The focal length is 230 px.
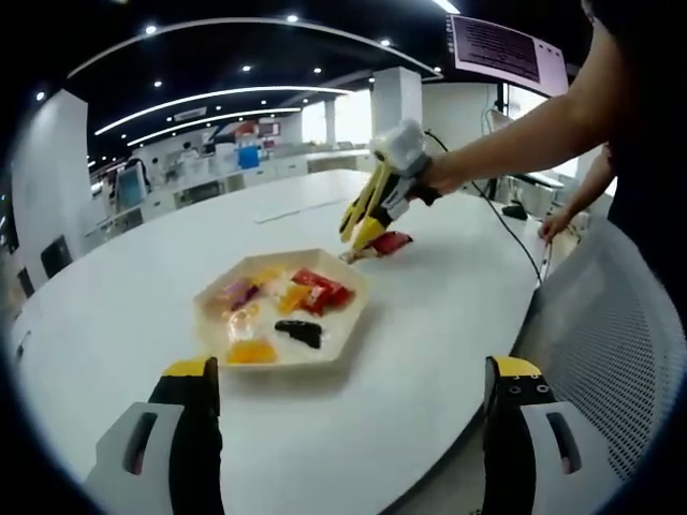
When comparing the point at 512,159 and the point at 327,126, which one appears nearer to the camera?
the point at 512,159

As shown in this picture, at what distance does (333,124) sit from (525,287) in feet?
19.616

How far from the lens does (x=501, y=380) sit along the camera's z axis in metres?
0.072

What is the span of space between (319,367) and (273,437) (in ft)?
0.266

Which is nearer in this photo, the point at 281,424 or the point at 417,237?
the point at 281,424

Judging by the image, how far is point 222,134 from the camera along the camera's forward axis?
4.580 m

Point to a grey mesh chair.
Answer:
(622, 354)

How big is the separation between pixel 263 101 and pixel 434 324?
22.325 feet

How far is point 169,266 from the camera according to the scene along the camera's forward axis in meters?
0.367

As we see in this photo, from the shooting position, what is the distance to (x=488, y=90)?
287.6 centimetres

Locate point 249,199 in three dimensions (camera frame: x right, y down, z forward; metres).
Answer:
(-0.400, -0.247, 0.809)

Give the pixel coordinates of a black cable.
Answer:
(510, 232)

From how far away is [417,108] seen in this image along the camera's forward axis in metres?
3.620

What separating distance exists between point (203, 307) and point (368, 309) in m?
0.204

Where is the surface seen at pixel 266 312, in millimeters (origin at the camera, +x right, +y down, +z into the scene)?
(-99, 60, 249)

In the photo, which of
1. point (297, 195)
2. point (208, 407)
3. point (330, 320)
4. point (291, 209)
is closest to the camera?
point (208, 407)

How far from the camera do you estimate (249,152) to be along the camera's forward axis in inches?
84.90

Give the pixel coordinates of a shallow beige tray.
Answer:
(340, 327)

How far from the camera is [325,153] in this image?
3.251m

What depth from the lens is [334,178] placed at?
1.071m
